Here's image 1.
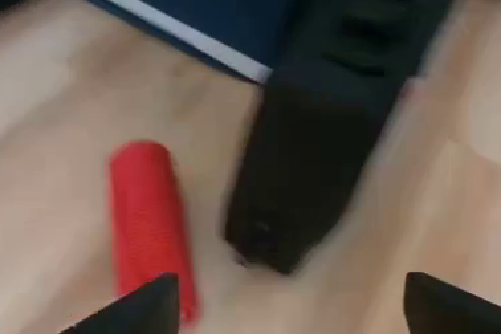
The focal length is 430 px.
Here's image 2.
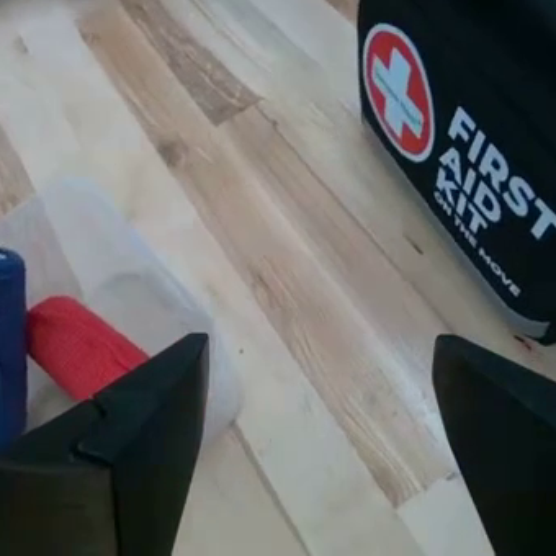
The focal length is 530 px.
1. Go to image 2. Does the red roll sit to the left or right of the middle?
Left.
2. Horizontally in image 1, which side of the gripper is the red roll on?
Left.
